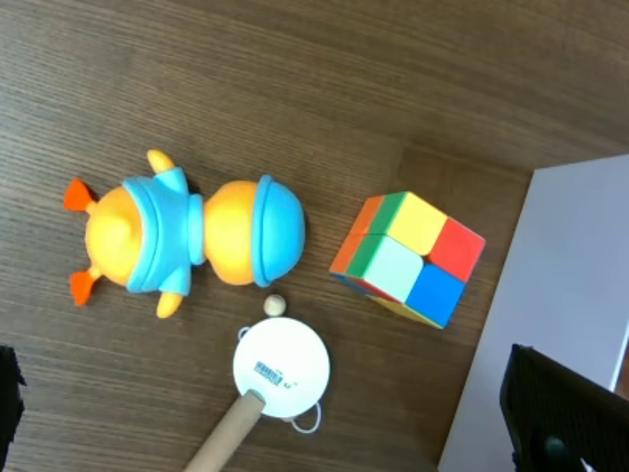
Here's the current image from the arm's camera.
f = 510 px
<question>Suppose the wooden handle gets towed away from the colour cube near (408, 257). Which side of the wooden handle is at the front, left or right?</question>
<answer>left</answer>
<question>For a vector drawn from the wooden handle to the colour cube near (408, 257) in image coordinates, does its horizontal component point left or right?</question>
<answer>right</answer>
